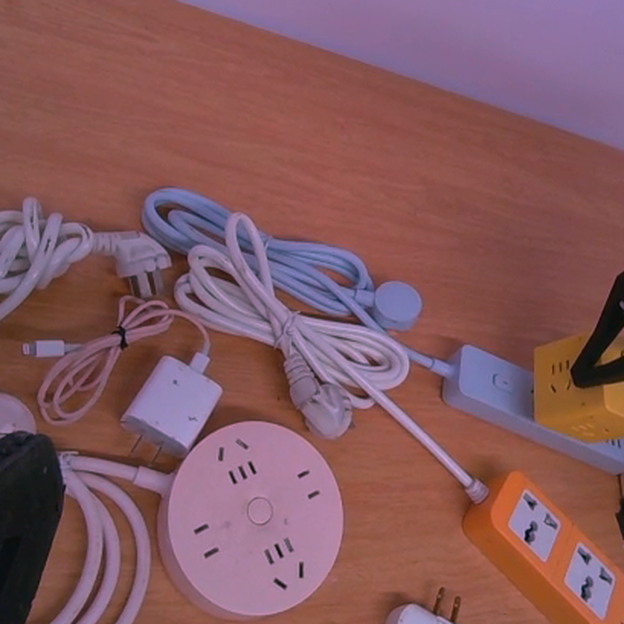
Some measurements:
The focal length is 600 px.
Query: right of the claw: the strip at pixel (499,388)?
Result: yes
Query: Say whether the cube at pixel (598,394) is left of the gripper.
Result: no
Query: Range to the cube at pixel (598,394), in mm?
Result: 385 mm
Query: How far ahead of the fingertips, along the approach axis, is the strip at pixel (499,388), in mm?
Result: 291 mm
